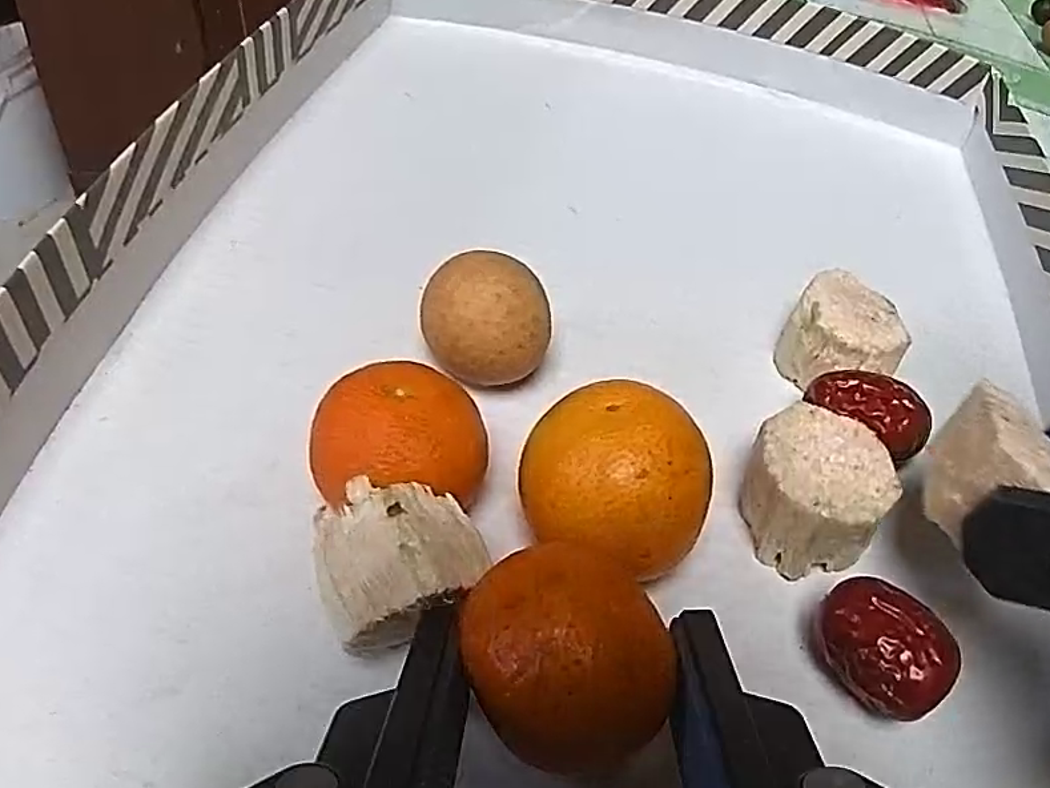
Question: If a photographer sorted just the round brown fruit at pixel (x=486, y=316) and the small dark orange mandarin at pixel (x=560, y=690) into near and far layers, would the small dark orange mandarin at pixel (x=560, y=690) go in the background or the foreground?
Answer: The foreground.

Question: Which would a tape measure from the camera show a bigger reading for, the round brown fruit at pixel (x=486, y=316) or the small dark orange mandarin at pixel (x=560, y=690)?
Answer: The round brown fruit.

